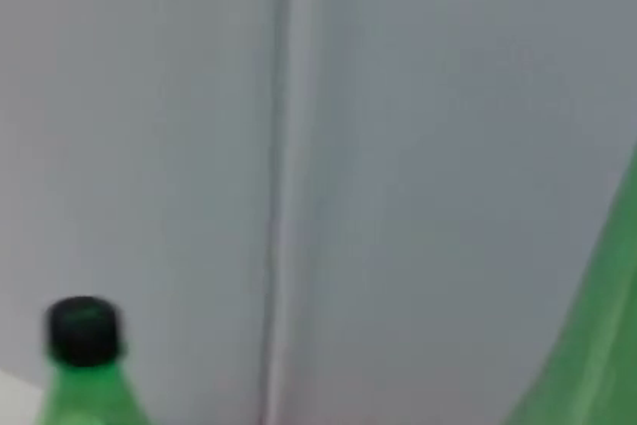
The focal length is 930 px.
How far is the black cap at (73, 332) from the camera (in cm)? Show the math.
Actual size ≈ 2.7 cm
Endpoints: (46, 332), (119, 332)
Size in the image = 119 - 46 = 73 px
Depth = focal length × actual size / size in the image = 930 × 2.7 / 73 = 34.4 cm
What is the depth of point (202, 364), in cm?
61.4
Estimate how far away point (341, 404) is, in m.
0.577
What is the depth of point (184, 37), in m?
0.498
